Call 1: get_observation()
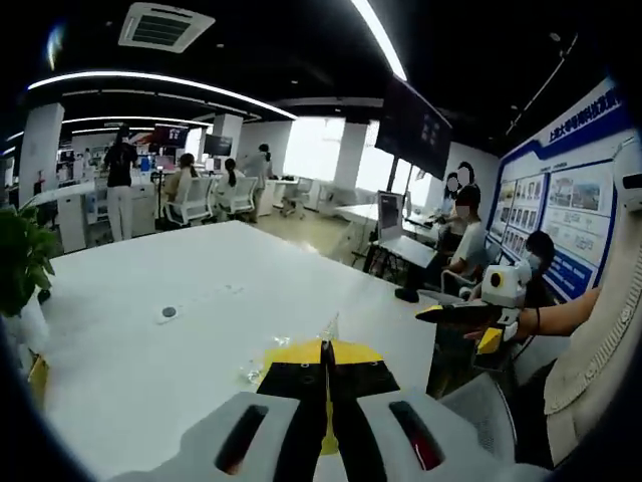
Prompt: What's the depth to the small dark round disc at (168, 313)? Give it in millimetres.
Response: ~410 mm

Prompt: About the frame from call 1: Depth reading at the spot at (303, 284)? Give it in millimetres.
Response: ~711 mm

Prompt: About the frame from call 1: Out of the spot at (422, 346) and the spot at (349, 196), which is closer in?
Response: the spot at (422, 346)

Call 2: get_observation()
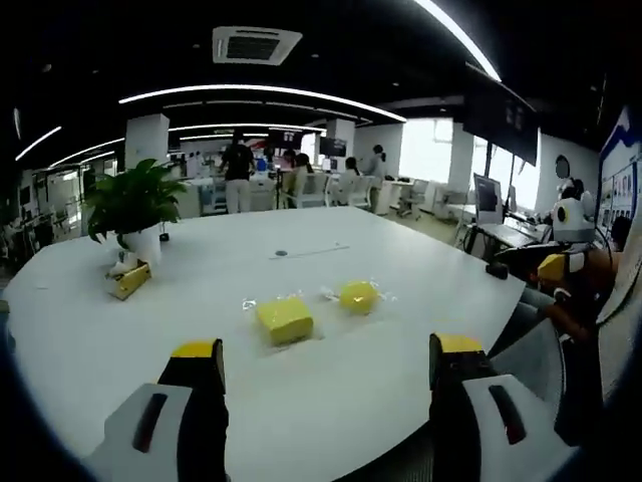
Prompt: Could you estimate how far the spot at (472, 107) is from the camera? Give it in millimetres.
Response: ~601 mm

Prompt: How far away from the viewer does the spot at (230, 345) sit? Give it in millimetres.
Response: ~311 mm

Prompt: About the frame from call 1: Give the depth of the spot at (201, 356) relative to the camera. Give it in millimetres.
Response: ~334 mm

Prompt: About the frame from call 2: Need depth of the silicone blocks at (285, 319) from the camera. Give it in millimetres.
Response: ~337 mm

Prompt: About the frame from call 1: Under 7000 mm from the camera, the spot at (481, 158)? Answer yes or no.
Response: yes

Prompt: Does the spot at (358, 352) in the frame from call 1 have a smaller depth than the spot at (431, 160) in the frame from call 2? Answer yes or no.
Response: yes

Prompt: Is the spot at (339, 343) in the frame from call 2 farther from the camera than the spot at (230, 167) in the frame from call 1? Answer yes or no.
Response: no

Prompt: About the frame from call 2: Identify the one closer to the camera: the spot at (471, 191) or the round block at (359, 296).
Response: the round block at (359, 296)

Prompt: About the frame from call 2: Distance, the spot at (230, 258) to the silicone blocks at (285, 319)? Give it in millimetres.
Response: ~367 mm

